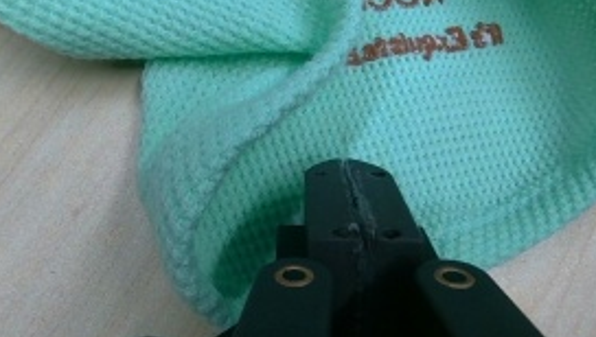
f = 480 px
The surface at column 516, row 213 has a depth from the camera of 11.7 centimeters.
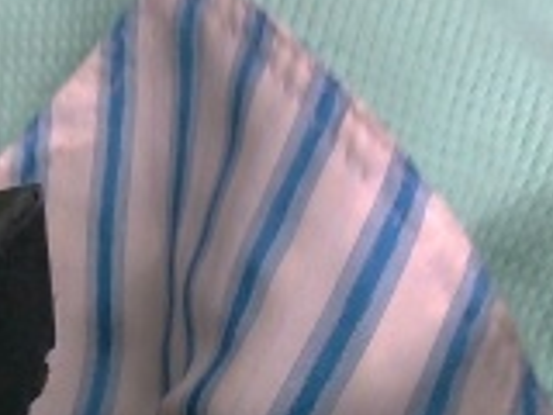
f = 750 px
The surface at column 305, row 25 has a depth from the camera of 13.5 centimeters.
